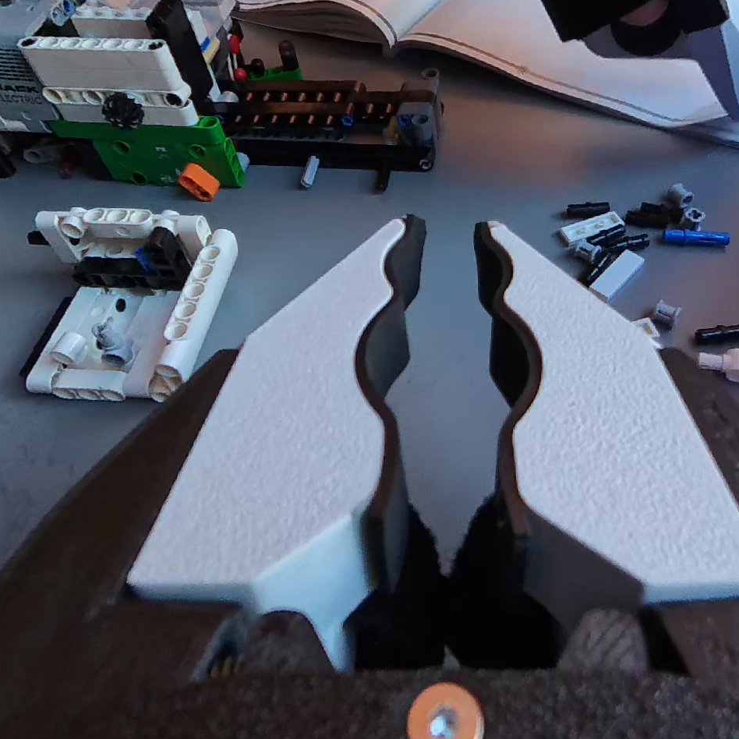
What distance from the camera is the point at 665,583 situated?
63 millimetres

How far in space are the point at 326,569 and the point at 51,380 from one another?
0.174 m

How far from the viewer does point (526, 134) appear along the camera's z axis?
0.868 feet

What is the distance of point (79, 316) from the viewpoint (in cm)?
23.0

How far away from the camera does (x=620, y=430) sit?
0.079 meters

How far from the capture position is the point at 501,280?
111 millimetres

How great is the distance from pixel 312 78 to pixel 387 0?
56mm

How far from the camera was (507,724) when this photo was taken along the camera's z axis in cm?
5.3

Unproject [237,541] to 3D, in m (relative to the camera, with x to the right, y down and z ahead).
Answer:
(-0.013, 0.018, 0.073)

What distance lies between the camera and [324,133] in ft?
0.881

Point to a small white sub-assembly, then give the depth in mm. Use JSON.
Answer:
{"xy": [129, 305], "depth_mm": 237}

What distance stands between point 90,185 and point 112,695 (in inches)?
10.39

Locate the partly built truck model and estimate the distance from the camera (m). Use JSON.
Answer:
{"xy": [72, 70], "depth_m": 0.233}

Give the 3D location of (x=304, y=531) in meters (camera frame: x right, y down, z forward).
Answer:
(-0.006, 0.017, 0.073)

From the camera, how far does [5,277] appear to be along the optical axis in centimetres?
25.7
